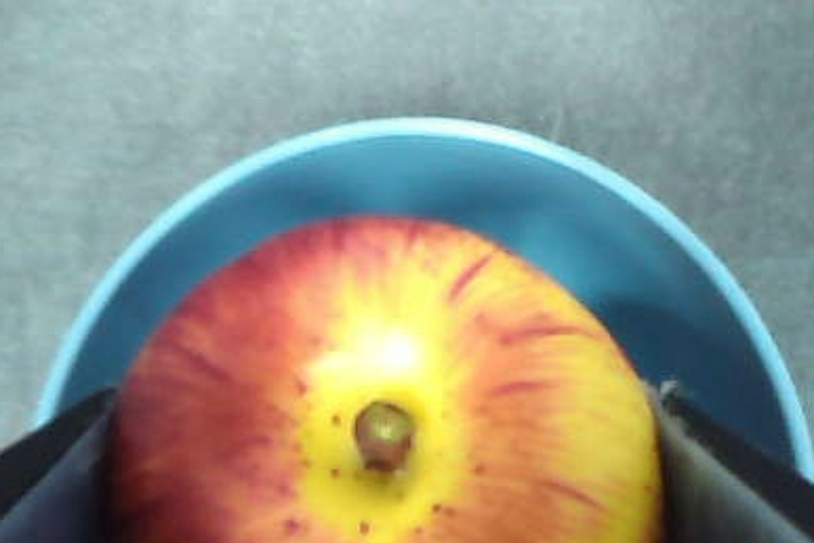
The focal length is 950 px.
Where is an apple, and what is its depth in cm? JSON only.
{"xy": [385, 449], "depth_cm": 10.2}
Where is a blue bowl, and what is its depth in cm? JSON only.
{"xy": [680, 316], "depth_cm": 16.5}
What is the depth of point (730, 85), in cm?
21.5
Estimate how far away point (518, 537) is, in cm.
10.0
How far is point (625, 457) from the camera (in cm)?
11.0
